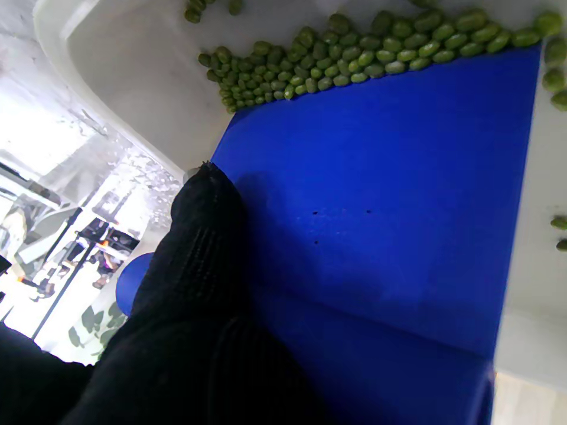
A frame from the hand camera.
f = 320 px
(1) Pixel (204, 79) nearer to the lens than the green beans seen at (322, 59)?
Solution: No
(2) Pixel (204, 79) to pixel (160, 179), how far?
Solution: 185 mm
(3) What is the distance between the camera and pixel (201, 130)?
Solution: 161 mm
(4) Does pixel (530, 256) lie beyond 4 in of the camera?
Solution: Yes
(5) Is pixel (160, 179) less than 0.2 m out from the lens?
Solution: No
